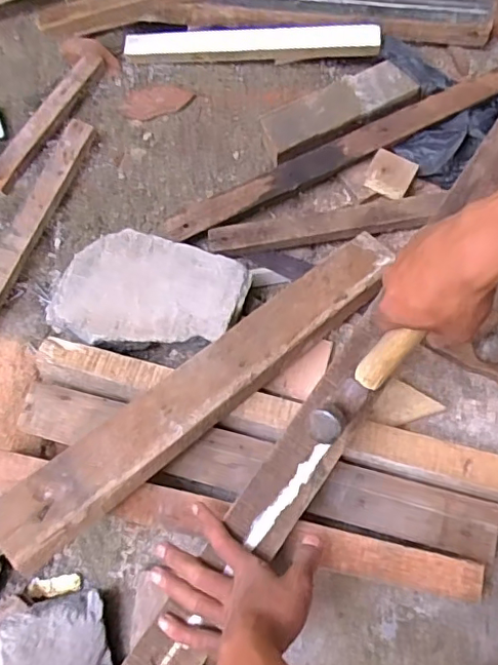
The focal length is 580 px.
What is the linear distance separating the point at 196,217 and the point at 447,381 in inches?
13.98

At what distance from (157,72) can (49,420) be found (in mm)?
502

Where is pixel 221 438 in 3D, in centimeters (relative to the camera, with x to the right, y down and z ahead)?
(-2.9, 11.1, 61.5)

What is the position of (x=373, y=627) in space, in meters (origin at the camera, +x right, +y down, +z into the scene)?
(0.125, 0.294, 0.592)

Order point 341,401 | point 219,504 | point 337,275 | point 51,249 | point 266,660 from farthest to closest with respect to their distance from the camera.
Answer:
point 51,249
point 337,275
point 219,504
point 341,401
point 266,660

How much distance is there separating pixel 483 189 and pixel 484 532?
0.35 metres

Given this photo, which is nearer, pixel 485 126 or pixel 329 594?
pixel 329 594

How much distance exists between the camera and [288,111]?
2.458 feet

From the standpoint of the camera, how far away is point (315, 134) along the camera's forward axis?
0.74m

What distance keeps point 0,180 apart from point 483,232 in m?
0.63

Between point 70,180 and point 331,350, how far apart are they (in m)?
0.41

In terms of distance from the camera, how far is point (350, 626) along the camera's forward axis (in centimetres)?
59.2

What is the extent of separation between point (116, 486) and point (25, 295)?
12.51 inches

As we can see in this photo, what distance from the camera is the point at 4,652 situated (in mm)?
527

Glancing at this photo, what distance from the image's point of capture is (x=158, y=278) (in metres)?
0.64

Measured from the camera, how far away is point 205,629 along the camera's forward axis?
0.50m

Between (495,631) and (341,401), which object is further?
(495,631)

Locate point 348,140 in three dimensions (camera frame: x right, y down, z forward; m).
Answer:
(0.127, -0.244, 0.729)

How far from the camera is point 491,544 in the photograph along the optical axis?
0.59 m

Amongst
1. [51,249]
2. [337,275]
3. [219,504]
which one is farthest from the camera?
[51,249]

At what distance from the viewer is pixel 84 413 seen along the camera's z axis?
624 mm

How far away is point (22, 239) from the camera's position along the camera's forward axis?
70.9cm

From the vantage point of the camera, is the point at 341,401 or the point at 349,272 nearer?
the point at 341,401
